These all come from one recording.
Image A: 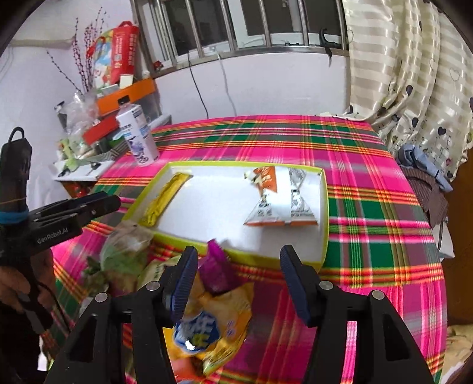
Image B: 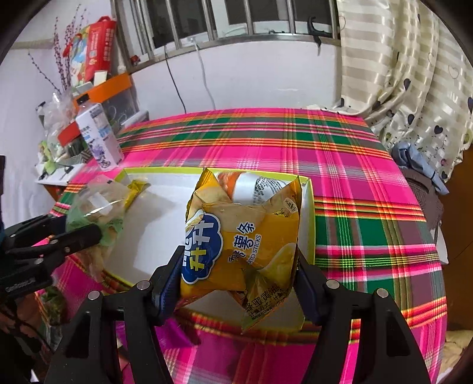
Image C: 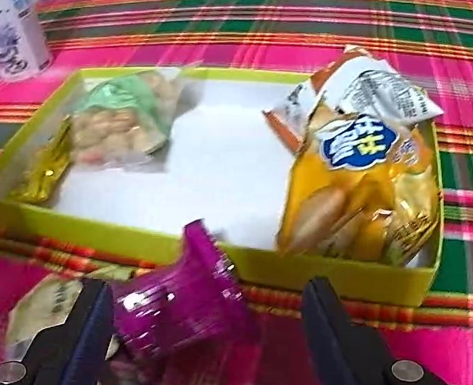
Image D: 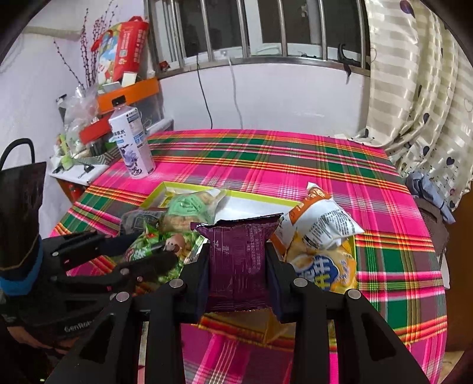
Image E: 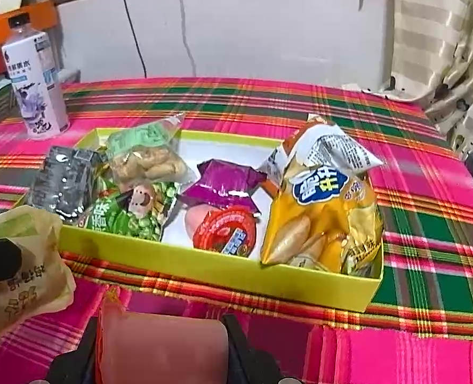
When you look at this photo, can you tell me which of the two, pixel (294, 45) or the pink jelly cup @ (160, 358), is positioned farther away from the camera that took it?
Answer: Looks like pixel (294, 45).
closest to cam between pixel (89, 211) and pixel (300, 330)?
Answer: Pixel (300, 330) is the nearer one.
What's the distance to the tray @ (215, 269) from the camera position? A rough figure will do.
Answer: About 20 centimeters from the camera.
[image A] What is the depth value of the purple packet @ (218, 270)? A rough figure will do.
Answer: The purple packet @ (218, 270) sits about 17 centimeters away.
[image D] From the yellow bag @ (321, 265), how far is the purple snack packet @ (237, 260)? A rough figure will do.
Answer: That's roughly 6 centimeters.
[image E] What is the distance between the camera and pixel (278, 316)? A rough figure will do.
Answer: Depth: 19 centimeters.
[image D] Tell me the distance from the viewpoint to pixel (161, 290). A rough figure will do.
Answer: I'd say 7 centimeters.
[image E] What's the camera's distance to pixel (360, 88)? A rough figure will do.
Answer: I'd say 58 centimeters.
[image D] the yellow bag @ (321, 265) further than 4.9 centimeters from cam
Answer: Yes.
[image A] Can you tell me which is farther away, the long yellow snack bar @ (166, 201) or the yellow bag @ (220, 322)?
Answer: My answer is the long yellow snack bar.
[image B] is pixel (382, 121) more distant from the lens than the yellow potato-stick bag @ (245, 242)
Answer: Yes.
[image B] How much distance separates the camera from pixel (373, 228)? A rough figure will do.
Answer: I'd estimate 16 centimeters.
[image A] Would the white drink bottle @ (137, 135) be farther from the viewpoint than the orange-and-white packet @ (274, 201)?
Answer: Yes.
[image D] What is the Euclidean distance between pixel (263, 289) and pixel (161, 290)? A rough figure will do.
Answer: The distance is about 6 centimeters.
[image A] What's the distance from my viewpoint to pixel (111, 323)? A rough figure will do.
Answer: Looks like 5 centimeters.
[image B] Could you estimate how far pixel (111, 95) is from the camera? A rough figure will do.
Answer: Somewhere near 51 centimeters.
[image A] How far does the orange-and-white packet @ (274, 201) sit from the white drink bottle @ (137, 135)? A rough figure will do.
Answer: It's about 35 centimeters.
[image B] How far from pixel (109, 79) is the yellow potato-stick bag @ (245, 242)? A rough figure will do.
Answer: About 80 centimeters apart.
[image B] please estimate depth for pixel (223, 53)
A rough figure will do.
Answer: It's 48 centimeters away.
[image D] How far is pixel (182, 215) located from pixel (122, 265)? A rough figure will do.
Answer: Just about 10 centimeters.
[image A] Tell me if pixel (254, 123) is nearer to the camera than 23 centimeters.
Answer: No.
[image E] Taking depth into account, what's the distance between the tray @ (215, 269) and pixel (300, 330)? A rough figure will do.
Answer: Straight line: 7 centimeters.
